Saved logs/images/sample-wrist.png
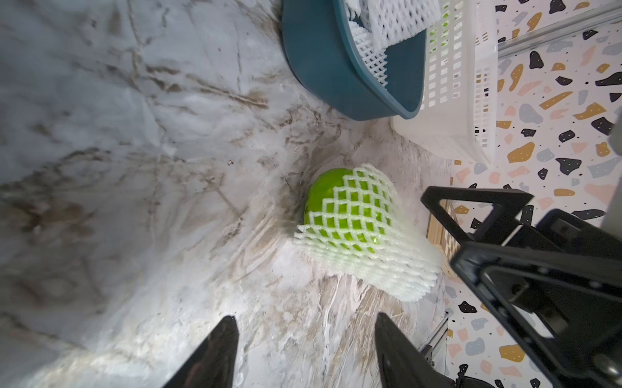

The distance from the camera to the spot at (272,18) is 17.0 cm.
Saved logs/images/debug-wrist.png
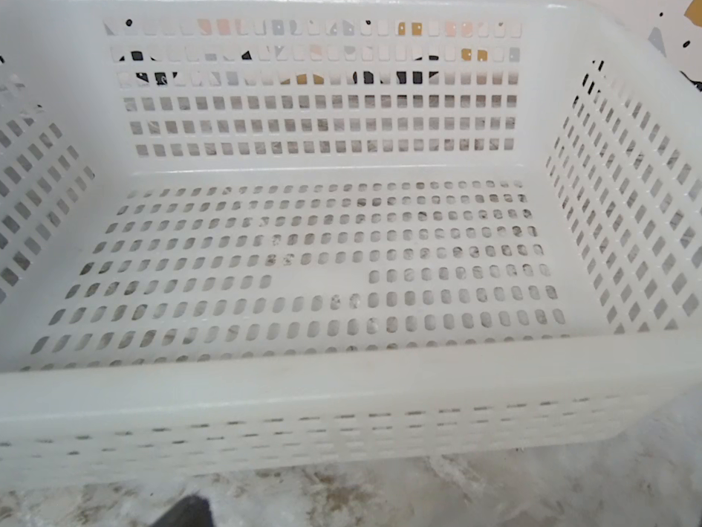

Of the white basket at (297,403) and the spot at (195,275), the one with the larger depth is the spot at (195,275).
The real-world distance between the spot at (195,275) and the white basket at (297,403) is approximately 18.8 cm.
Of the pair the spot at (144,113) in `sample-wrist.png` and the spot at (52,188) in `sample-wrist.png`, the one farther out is the spot at (144,113) in `sample-wrist.png`.
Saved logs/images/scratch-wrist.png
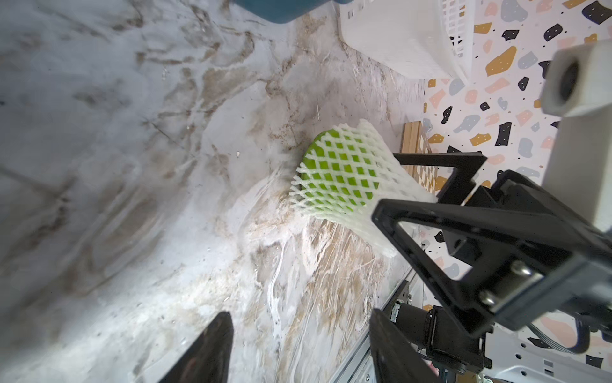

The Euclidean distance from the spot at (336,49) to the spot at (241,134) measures 16.8 cm.
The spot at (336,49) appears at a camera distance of 24.7 cm.
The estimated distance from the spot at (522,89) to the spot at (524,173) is 18.2 cm.
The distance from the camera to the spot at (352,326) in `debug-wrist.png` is 25.7 cm.
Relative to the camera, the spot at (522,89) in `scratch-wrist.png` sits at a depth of 50.0 cm.
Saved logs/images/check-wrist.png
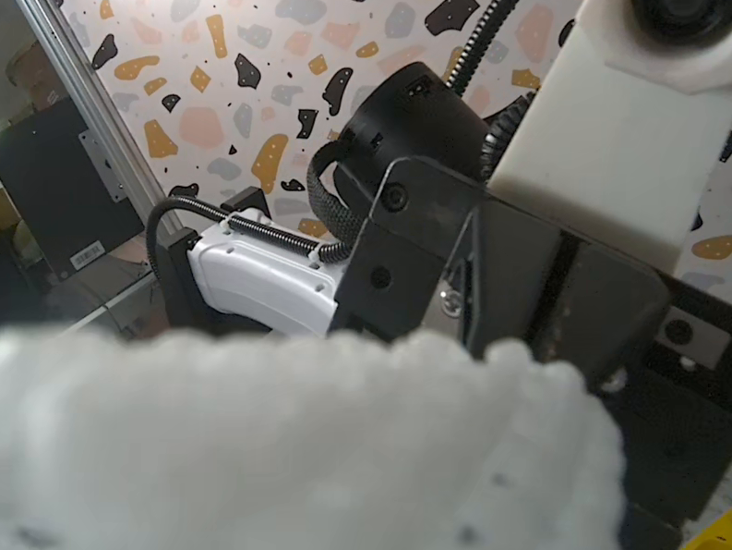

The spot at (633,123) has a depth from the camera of 15.1 cm.
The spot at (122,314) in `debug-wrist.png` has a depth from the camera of 28.2 cm.
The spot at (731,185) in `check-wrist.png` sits 67.2 cm from the camera.
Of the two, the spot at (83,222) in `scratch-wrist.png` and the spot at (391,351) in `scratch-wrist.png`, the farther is the spot at (83,222) in `scratch-wrist.png`.
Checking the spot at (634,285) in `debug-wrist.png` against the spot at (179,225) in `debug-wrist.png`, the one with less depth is the spot at (634,285) in `debug-wrist.png`.
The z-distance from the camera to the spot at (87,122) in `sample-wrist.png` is 9.9 cm.
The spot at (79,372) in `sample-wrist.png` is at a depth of 9.9 cm.
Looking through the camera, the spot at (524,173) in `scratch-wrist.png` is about 51.9 cm away.
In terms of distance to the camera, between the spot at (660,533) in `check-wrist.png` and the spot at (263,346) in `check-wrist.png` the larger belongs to the spot at (660,533) in `check-wrist.png`.
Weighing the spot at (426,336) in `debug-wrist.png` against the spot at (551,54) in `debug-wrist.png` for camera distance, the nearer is the spot at (426,336) in `debug-wrist.png`.
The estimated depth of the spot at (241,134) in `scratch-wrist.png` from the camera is 15.9 cm.
